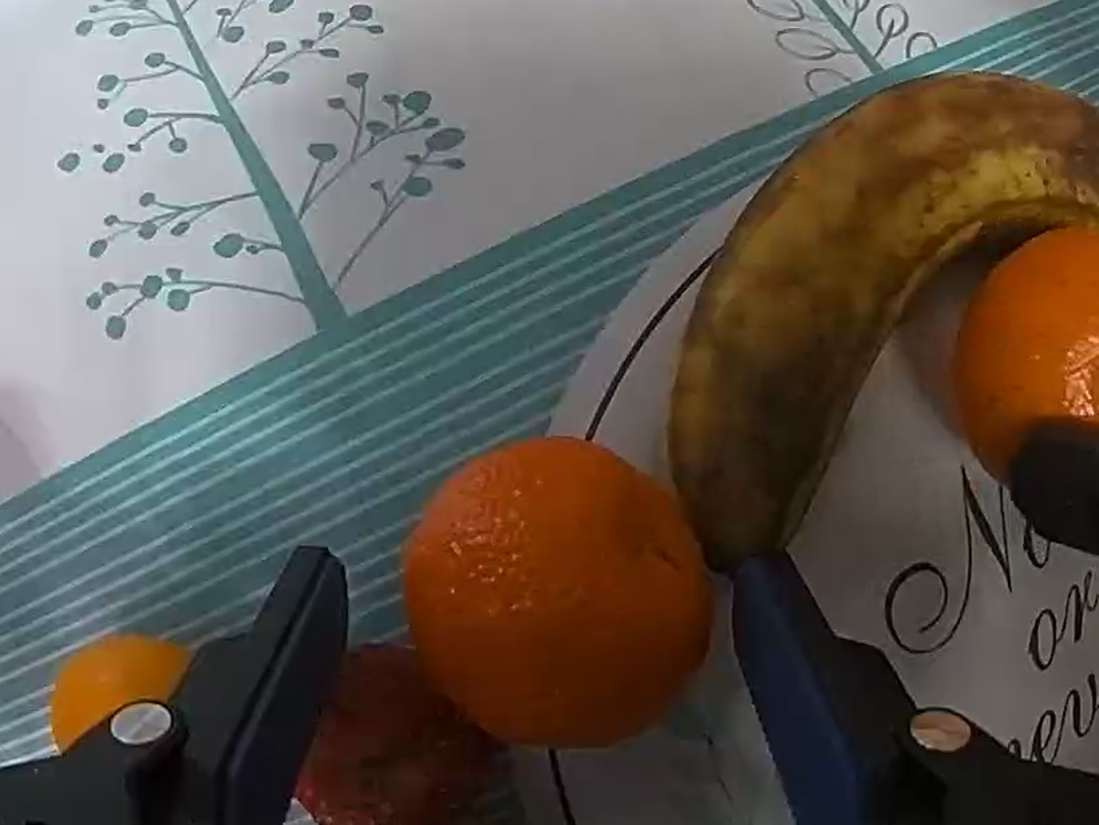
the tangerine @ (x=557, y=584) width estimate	41 millimeters
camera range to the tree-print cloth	163 millimeters
